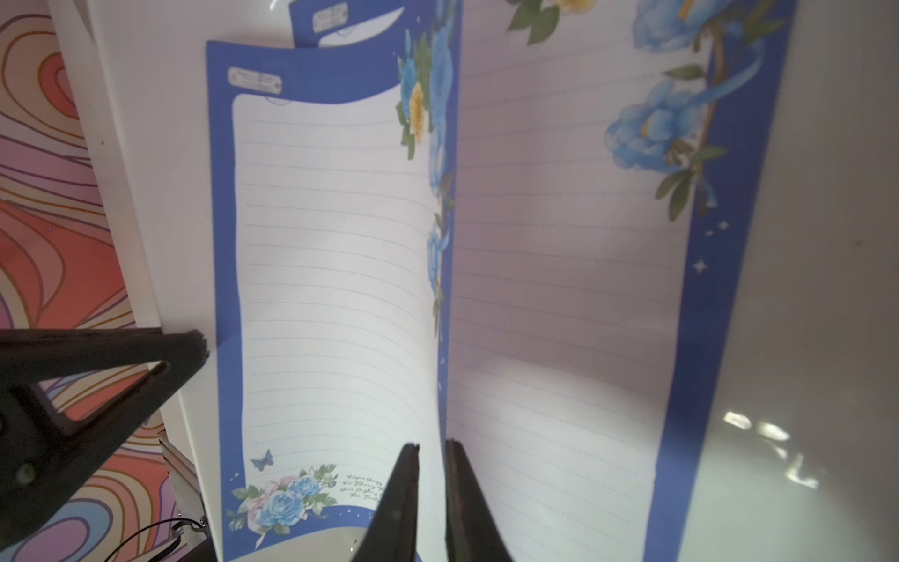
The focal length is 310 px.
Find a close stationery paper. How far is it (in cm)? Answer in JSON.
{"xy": [576, 227], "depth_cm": 10.2}
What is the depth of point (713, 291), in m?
0.086
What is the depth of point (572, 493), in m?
0.123
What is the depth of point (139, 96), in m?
0.124
